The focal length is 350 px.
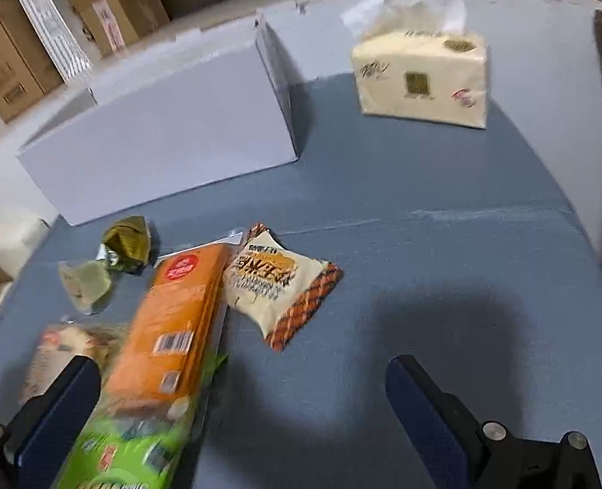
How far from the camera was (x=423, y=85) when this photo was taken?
286 millimetres

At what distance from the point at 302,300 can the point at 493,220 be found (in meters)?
0.146

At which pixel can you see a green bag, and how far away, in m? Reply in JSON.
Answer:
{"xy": [120, 478], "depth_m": 0.125}

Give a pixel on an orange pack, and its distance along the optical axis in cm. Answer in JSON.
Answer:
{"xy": [173, 321], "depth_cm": 18.3}

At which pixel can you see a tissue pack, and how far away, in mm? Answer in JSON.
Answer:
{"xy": [422, 72], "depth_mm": 276}

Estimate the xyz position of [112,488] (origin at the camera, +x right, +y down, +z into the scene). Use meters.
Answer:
(-0.088, 0.122, 0.120)

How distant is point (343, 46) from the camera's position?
0.415 metres

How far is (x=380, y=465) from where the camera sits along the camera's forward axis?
13.3 cm

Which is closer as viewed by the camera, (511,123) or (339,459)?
(339,459)

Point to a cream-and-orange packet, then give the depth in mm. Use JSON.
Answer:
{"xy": [280, 285], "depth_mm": 196}

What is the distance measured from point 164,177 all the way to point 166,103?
0.265 ft

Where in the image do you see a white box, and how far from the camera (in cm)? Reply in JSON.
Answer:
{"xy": [179, 136], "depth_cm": 28.7}

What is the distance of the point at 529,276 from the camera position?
180 millimetres

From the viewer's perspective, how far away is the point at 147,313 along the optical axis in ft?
0.652

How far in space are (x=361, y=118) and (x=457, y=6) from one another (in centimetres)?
16.4

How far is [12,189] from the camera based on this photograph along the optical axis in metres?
0.648

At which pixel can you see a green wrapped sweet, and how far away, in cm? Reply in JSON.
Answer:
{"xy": [128, 243], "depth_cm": 24.8}

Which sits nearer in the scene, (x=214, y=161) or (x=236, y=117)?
(x=236, y=117)

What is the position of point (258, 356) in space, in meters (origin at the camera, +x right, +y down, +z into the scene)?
(-0.023, 0.063, 0.187)

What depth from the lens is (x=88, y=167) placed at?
0.970 feet

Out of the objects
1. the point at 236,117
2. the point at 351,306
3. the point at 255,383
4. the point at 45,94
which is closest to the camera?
the point at 255,383

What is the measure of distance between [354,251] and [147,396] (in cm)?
15.3

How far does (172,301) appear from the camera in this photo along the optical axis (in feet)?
0.654
